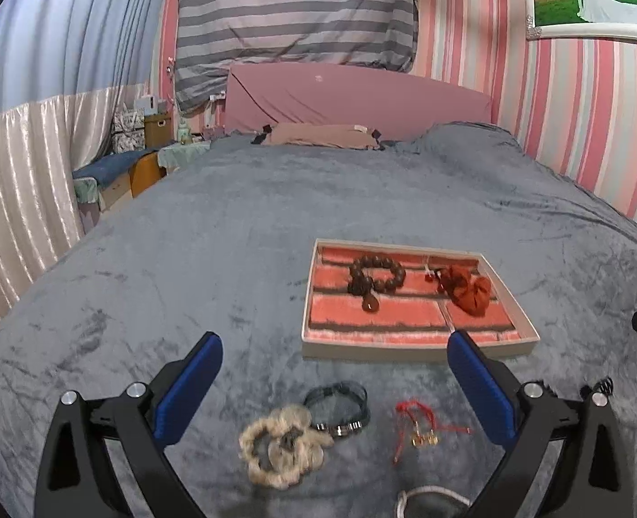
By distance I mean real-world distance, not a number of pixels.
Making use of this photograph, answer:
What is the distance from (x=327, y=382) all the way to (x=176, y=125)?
7.513 ft

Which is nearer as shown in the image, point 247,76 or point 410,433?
point 410,433

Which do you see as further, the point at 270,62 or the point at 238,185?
the point at 270,62

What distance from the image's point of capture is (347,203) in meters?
0.751

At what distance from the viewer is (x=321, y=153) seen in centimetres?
129.6

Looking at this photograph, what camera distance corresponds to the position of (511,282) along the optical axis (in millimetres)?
464

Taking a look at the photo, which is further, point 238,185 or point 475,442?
point 238,185

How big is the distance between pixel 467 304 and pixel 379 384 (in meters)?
0.204

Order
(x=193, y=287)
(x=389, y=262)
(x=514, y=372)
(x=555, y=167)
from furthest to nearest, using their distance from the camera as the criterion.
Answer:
(x=555, y=167)
(x=389, y=262)
(x=193, y=287)
(x=514, y=372)

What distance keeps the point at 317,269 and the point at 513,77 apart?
82.55 inches

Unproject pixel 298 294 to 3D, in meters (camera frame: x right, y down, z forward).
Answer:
(-0.031, 0.054, 0.420)

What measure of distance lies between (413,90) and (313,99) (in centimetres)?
72.9

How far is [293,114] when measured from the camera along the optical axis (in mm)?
1736

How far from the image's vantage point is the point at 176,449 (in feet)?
0.650

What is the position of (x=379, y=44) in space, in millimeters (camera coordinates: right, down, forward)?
(408, -1506, 1487)

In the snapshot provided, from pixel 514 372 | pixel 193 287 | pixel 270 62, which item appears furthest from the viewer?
pixel 270 62

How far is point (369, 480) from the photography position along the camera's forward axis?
19.0cm

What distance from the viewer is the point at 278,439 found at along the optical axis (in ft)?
0.697

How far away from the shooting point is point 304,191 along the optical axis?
81.8 cm

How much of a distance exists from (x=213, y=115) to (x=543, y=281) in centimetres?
222.7

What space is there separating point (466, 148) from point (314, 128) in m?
0.961

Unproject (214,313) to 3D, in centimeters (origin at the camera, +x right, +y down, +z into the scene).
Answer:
(-14.8, 7.7, 37.0)

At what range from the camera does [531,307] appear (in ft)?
1.293
